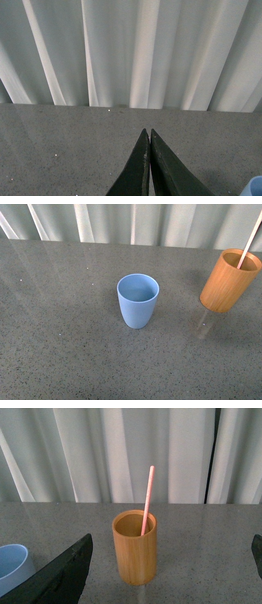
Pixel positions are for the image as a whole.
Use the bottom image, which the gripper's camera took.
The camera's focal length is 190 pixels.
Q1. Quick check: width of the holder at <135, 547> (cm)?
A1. 7.5 cm

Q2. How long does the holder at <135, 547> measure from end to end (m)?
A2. 0.145 m

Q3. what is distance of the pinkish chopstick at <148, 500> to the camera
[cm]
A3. 36.9 cm

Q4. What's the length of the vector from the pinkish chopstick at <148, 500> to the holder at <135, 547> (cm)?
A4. 9.2 cm

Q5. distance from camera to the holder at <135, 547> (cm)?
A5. 32.7 cm

